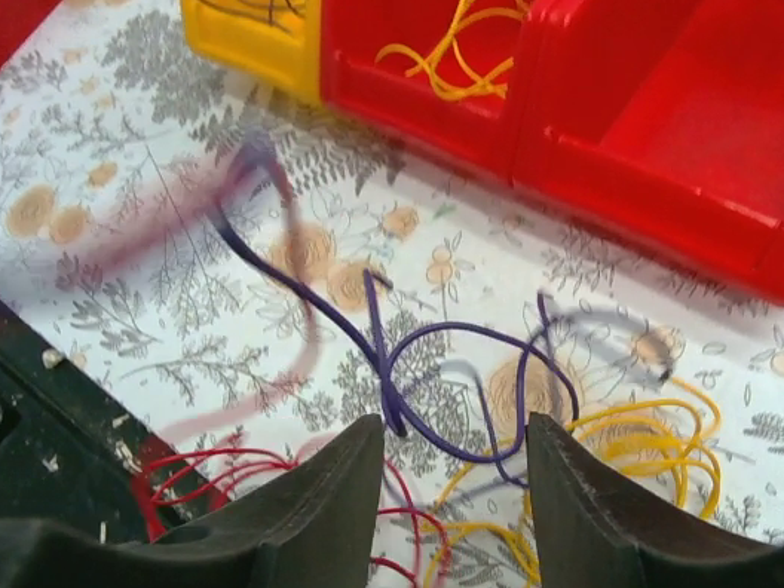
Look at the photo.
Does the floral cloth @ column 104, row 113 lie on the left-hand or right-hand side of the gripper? left
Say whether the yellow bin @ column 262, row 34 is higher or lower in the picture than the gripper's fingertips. higher
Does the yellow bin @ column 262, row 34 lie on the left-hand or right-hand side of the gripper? left
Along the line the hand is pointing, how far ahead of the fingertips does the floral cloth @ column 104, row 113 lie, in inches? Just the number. 11.8
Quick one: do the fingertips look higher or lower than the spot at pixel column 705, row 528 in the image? higher
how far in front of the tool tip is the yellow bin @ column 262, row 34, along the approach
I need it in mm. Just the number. 247
